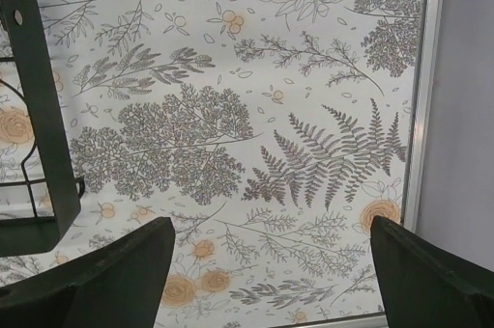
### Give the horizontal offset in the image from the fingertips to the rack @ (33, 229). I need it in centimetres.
Just about 18.9cm left.

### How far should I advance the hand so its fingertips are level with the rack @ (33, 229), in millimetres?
76mm or so.

